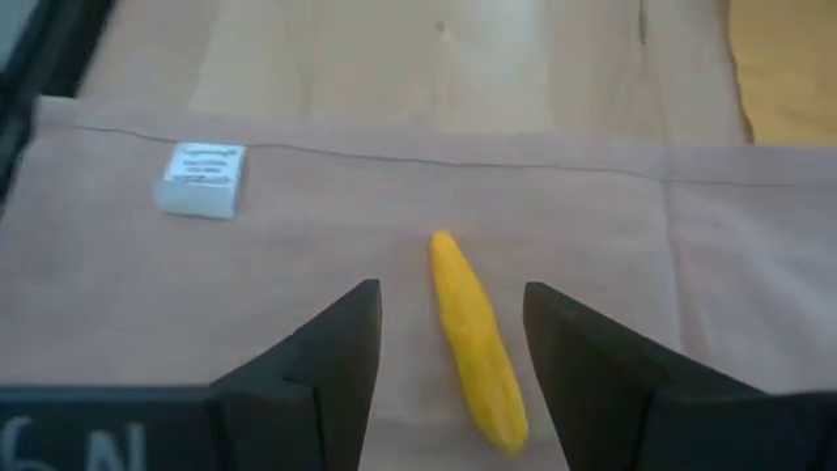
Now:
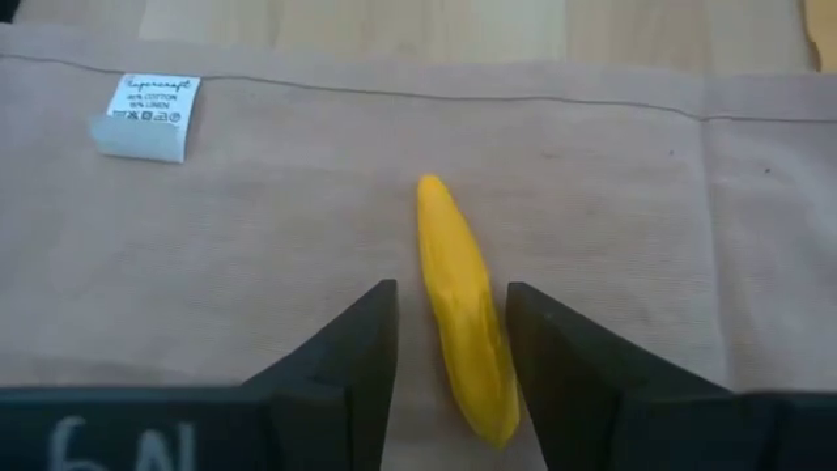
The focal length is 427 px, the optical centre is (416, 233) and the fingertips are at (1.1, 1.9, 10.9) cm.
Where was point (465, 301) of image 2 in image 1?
[476, 336]
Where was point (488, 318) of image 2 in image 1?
[498, 350]
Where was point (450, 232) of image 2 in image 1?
[462, 279]
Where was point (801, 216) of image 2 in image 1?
[746, 263]
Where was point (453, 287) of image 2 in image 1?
[465, 325]
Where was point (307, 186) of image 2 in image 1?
[338, 239]
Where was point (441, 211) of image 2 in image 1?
[451, 260]
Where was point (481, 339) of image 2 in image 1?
[494, 366]
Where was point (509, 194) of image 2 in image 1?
[508, 246]
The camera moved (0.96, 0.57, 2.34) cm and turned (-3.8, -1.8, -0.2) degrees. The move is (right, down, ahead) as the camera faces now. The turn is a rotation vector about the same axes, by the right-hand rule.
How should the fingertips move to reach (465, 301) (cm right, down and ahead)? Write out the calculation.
In image 1: (476, 336)
Lens distortion: small
Corrected for the turn = (476, 336) rotated by (3.8, 1.8, 0.2) degrees = (489, 307)
Disparity in x = 489 - 465 = 24 px
Pixels from centre = 489 - 416 = 73 px
Depth = (focal length × move right - pixels from centre × move ahead) / disparity = (427 × 0.96 - 73 × 2.34) / 24 = (409.92 - 170.82) / 24 = 239.1 / 24 = 10.0 cm
Right of the camera = (x - centre x) × depth / focal length = (465 - 416) × 10.0 / 427 = 1.1 cm
Down from the camera = (y - centre y) × depth / focal length = (301 - 233) × 10.0 / 427 = 1.6 cm
Offset = (right, down, depth) - fingertips = (1.1, 1.6, 10.0) - (1.1, 1.9, 10.9) = (0.0, -0.3, -0.9) cm
Between the fingers? yes
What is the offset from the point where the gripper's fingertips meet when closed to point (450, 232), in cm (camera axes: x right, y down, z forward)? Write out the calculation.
In image 1: (462, 279)
Lens distortion: small
Corrected for the turn = (462, 279) rotated by (3.8, 1.8, 0.2) degrees = (475, 251)
Disparity in x = 475 - 450 = 25 px
Pixels from centre = 475 - 416 = 59 px
Depth = (focal length × move right - pixels from centre × move ahead) / disparity = (427 × 0.96 - 59 × 2.34) / 25 = (409.92 - 138.06) / 25 = 271.86 / 25 = 10.9 cm
Right of the camera = (x - centre x) × depth / focal length = (450 - 416) × 10.9 / 427 = 0.9 cm
Down from the camera = (y - centre y) × depth / focal length = (232 - 233) × 10.9 / 427 = 0.0 cm
Offset = (right, down, depth) - fingertips = (0.9, 0.0, 10.9) - (1.1, 1.9, 10.9) = (-0.2, -1.9, 0.0) cm
Between the fingers? maybe
